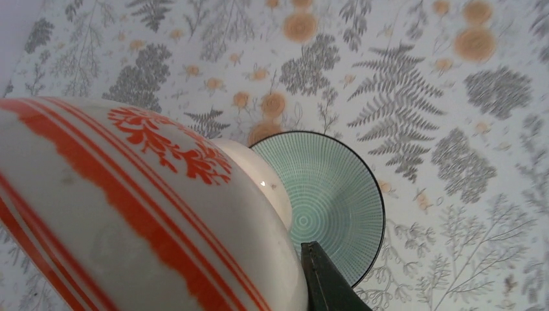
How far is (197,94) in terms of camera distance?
0.34 meters

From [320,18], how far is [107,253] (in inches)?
13.93

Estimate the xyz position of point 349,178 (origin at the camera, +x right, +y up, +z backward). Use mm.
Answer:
(53, -17, -198)

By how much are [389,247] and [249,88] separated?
0.23 metres

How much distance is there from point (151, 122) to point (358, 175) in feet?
0.49

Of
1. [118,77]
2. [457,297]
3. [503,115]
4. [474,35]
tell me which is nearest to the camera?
[457,297]

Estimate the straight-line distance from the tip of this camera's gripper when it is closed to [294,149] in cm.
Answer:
11.9

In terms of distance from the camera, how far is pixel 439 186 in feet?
0.92

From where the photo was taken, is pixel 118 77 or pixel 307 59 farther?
pixel 118 77

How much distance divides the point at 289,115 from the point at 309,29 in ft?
0.37

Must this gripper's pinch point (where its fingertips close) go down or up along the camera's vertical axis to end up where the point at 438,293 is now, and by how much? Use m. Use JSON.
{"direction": "down", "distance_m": 0.094}

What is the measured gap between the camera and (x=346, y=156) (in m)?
0.19

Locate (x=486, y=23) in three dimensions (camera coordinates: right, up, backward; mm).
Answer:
(235, 146, -308)

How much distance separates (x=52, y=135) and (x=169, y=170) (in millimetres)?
26

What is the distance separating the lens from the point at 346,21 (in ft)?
1.10

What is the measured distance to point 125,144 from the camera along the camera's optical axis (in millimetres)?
64

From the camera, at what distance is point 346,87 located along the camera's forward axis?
0.32 metres

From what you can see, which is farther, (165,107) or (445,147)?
(165,107)

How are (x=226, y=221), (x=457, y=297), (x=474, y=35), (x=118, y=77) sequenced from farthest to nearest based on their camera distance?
(x=118, y=77) → (x=474, y=35) → (x=457, y=297) → (x=226, y=221)

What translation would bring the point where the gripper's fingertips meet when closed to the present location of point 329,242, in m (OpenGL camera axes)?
(0.039, -0.031, -0.115)

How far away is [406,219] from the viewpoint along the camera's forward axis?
0.907 ft

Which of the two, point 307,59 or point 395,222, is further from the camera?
point 307,59

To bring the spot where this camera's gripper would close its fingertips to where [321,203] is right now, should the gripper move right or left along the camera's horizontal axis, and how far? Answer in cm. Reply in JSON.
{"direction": "right", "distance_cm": 3.4}

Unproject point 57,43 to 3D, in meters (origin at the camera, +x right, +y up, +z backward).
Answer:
(-0.312, 0.159, -0.397)

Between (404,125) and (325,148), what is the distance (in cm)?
14.4

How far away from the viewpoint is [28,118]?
62 millimetres

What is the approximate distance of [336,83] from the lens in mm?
319
